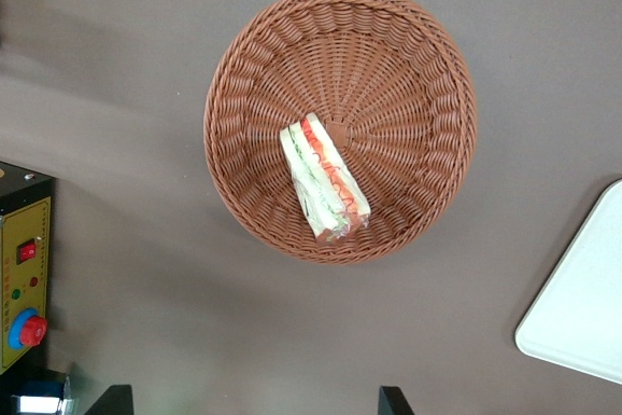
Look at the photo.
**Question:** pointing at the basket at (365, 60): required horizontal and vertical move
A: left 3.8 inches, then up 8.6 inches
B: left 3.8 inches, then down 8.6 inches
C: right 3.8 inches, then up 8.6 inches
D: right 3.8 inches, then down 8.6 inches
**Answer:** C

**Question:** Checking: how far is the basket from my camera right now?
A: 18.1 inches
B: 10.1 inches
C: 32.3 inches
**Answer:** A

